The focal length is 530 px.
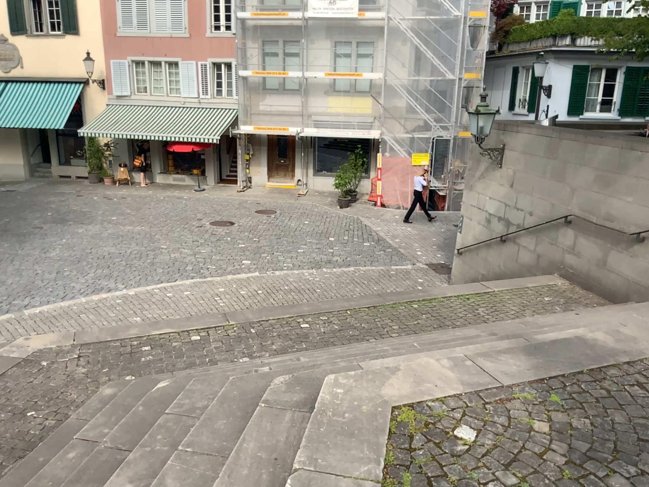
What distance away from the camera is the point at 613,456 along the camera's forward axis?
220 cm

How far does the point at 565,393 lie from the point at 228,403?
5.81 feet

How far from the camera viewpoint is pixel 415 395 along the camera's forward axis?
8.46 feet

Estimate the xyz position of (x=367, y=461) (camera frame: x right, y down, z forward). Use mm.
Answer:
(190, 853, 2092)

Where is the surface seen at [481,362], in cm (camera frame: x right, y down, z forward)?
(88, 64, 290)

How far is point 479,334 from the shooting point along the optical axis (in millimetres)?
3436

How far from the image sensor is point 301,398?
2.74m

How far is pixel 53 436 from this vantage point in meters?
3.69

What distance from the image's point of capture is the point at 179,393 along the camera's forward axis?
11.2ft

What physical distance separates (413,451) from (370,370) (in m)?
0.65

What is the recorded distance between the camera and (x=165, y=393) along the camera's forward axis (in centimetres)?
352

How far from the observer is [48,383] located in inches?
191

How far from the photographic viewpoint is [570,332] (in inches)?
133

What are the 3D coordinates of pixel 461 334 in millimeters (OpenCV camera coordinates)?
(942, 602, 3537)

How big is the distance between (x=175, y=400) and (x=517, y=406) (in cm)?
200
